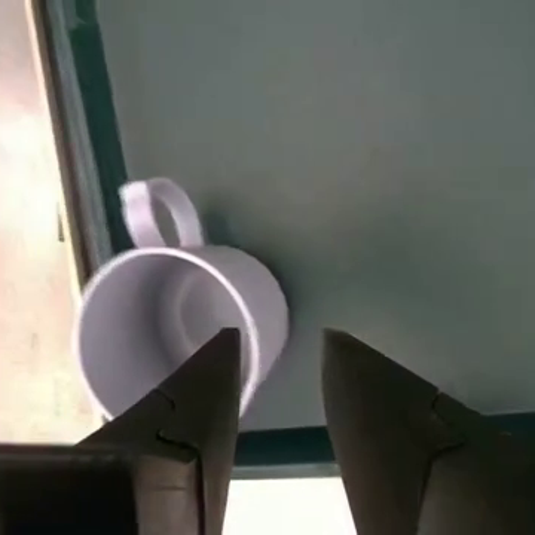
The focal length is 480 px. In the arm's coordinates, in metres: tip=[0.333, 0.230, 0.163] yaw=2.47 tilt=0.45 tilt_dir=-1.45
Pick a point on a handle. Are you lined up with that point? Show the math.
Handle: pixel (156, 190)
Where the gripper would land: (339, 297)
Gap right in the picture ≈ -0.072 m
Gap up in the picture ≈ 0.052 m
Picture right, in the arm's axes = (cos(yaw), sin(yaw)) = (cos(2.47), sin(2.47)) = (-0.783, 0.622)
Picture up, in the arm's axes = (-sin(yaw), cos(yaw)) = (-0.622, -0.783)
Move = gap right × picture right + gap up × picture up = -0.072 × (-0.783, 0.622) + 0.052 × (-0.622, -0.783) = (0.024, -0.085) m
New position = tip + move = (0.333, 0.230) + (0.024, -0.085) = (0.357, 0.145) m
Distance to move = √(0.024² + (-0.085)²) = 0.088 m
Lined up (within 0.02 m)? 0.088 ≥ 0.02, so no
